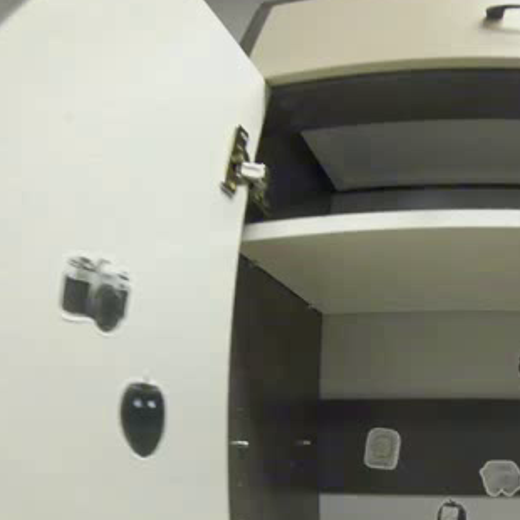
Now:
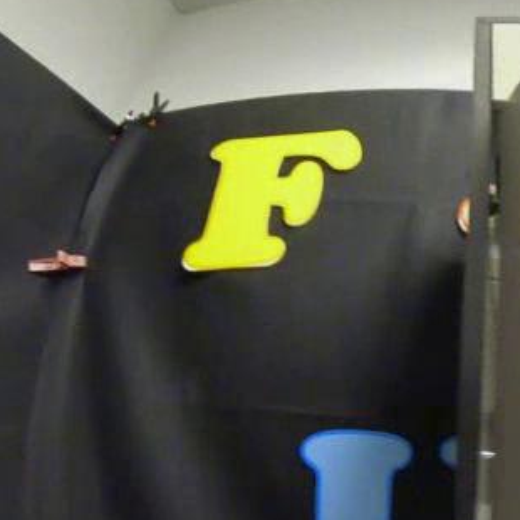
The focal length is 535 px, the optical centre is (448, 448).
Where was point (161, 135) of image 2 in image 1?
hidden
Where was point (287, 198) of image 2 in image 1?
hidden
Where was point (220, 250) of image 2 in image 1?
hidden
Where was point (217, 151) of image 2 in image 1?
hidden
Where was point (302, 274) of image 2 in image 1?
hidden
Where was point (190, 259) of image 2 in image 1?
hidden
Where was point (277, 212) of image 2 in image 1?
hidden
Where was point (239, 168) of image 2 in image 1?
hidden
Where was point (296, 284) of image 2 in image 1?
hidden
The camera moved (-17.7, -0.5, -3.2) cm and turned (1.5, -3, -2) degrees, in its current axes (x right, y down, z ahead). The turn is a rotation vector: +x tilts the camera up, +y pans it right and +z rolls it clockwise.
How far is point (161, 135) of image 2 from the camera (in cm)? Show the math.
Same point in image 1: hidden, so can't triangulate
Depth ~ 82.1 cm
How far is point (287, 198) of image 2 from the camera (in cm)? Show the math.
Same point in image 1: hidden, so can't triangulate
Depth ~ 82.4 cm
